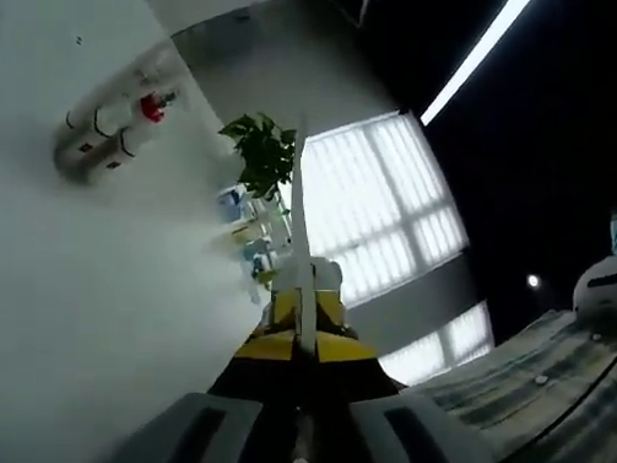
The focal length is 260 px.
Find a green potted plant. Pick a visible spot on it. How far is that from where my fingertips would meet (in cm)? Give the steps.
Where the fingertips would meet: pixel (297, 313), depth ≈ 12.4 cm
Green potted plant: pixel (264, 146), depth ≈ 100.6 cm
Ahead = object depth − fingertip depth = 100.6 − 12.4 = 88.2 cm
Right of the fingertips ≈ -14.9 cm
Down from the fingertips ≈ -31.5 cm
Distance = √(ahead² + right² + down²) = √(88.2² + (-14.9)² + (-31.5)²) = 94.8 cm
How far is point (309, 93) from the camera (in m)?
2.579
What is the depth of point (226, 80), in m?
2.561
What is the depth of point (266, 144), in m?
1.010
